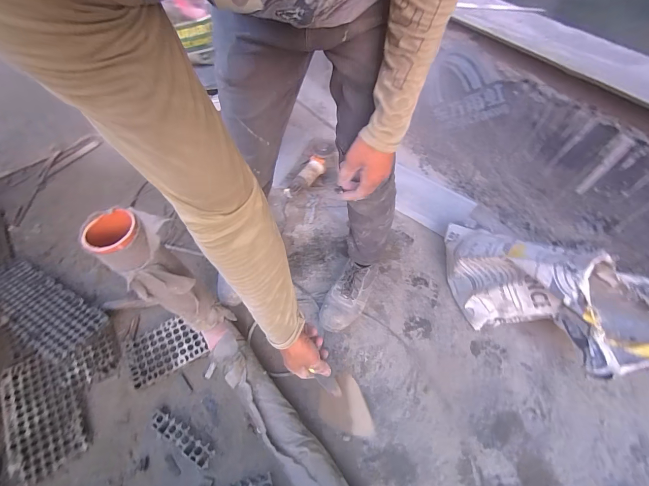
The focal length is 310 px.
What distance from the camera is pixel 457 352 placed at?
91.1cm

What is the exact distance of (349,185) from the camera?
58.7cm

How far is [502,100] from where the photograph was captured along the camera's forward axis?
33.58 inches

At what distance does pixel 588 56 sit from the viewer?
0.745m

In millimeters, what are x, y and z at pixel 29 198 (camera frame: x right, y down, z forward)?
(-1219, -186, 1264)

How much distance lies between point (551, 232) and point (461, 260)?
1.052 feet

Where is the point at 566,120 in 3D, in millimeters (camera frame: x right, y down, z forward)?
(602, -305, 762)

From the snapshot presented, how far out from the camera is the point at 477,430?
2.619 feet

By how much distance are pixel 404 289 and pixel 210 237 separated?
0.800 meters

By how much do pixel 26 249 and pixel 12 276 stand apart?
0.434ft

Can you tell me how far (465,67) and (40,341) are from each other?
143.7 cm

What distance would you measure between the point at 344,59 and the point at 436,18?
6.91 inches

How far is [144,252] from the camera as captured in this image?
53.8 cm

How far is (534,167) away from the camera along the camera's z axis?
2.934 ft

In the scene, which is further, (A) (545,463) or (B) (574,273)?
(A) (545,463)

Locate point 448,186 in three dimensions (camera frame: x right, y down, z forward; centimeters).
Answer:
(48.0, -21.8, 118.9)

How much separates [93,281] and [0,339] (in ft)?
0.952

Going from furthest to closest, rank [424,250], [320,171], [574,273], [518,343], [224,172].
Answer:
[320,171]
[424,250]
[518,343]
[574,273]
[224,172]

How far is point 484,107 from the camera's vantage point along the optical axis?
2.981 feet

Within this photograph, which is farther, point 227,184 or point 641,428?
point 641,428

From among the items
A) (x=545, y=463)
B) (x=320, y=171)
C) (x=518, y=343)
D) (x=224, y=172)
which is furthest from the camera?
(x=320, y=171)

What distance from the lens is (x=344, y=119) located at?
0.555 m

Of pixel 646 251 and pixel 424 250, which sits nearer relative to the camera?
pixel 646 251
